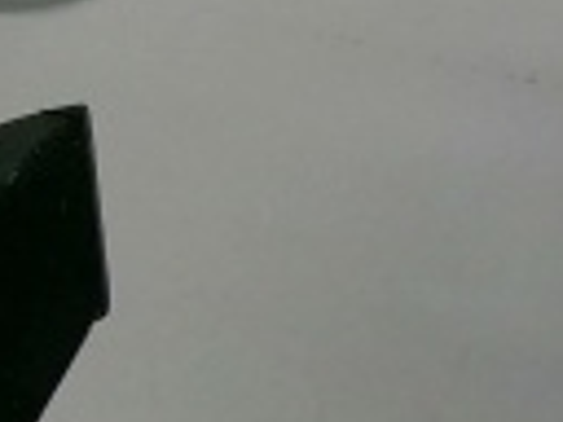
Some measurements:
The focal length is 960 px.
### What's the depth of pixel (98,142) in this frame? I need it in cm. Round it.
roughly 21 cm

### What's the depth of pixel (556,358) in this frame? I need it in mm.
roughly 157 mm

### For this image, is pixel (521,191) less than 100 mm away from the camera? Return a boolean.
false

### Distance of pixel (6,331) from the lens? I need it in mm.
roughly 83 mm

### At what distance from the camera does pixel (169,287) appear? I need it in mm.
roughly 186 mm

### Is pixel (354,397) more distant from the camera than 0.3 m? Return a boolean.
false

